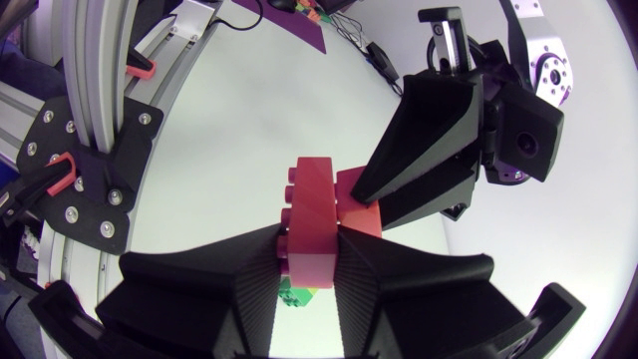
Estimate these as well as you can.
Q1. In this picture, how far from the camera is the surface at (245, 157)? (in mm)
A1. 311 millimeters

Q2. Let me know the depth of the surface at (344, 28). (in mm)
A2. 1010 millimeters

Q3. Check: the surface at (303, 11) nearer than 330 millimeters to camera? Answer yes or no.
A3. no

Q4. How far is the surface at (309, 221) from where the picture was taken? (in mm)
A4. 103 millimeters

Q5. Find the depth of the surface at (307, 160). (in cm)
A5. 14.4 centimeters

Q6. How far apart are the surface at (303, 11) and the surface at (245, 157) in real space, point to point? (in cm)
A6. 73.9 centimeters

